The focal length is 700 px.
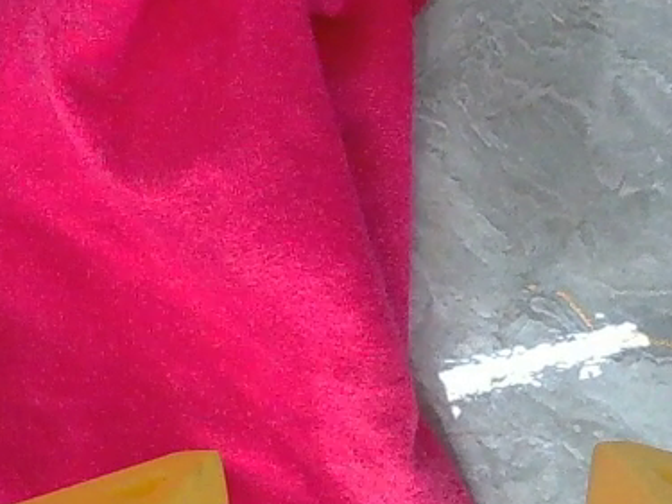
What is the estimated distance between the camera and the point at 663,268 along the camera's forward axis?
0.143m

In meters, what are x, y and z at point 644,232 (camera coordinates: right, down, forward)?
(0.065, -0.004, 0.142)

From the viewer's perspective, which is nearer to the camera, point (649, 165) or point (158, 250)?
point (649, 165)

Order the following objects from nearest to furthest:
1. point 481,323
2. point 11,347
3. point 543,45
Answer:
point 543,45, point 481,323, point 11,347

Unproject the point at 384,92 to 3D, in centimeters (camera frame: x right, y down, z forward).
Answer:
(1.0, -3.3, 14.2)

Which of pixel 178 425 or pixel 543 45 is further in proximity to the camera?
pixel 178 425

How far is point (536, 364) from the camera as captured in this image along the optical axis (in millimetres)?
157

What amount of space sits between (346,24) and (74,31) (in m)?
0.061

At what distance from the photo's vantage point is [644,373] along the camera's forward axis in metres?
0.151

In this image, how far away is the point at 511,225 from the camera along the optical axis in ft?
0.489

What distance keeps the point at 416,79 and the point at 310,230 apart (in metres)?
0.039

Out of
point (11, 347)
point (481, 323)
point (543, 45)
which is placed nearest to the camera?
point (543, 45)

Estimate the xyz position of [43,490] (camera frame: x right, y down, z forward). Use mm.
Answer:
(-70, 57, 178)

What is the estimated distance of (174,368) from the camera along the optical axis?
6.79 inches

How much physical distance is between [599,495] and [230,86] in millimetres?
102

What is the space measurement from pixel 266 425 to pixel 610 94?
0.107m

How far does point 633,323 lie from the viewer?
0.148m

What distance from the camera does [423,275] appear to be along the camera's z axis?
0.517 feet

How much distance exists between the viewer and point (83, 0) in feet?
0.502

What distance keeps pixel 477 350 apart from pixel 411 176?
0.044 metres

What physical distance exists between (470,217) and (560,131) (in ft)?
0.087

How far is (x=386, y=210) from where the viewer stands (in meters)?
0.149
